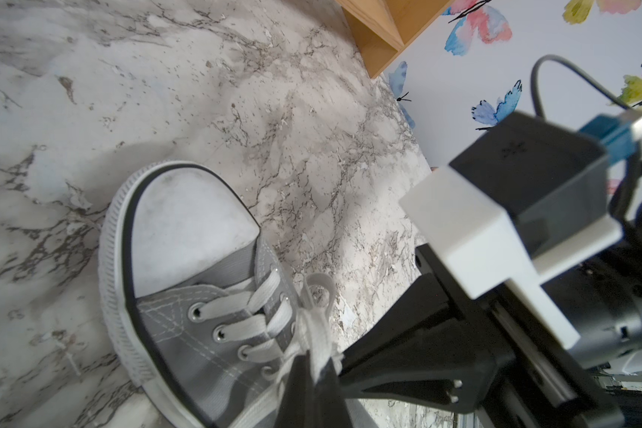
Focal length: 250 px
Input: What is the lateral distance, with direction, from the gripper tips to the sneaker, in cm? Answer in a sentence.
Output: The lateral move that lines the hand up with the sneaker is 4.9 cm to the left.
Input: would 6.6 cm of forward travel leave the gripper short of the sneaker
Answer yes or no.
Output: no
Input: Gripper-frame vertical error to the sneaker, in cm? Answer in a sentence.
Output: To line the gripper up with the sneaker in its own frame, it must move 0.5 cm up.
